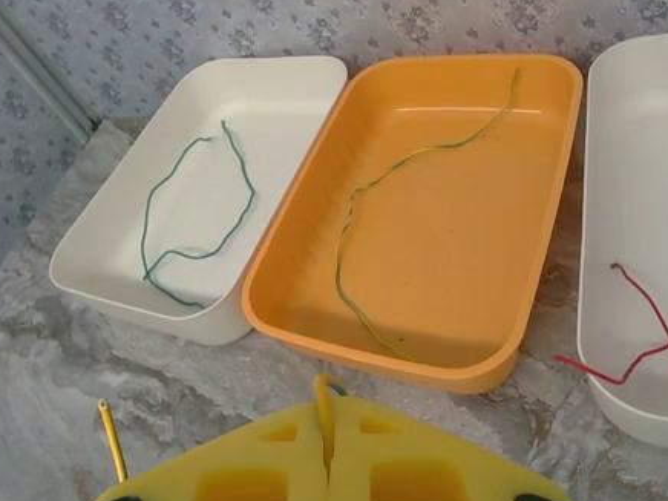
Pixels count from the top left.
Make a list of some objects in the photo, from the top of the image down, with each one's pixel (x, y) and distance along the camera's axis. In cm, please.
white plastic tray: [275, 109]; 80.0 cm
orange plastic tray: [446, 256]; 56.3 cm

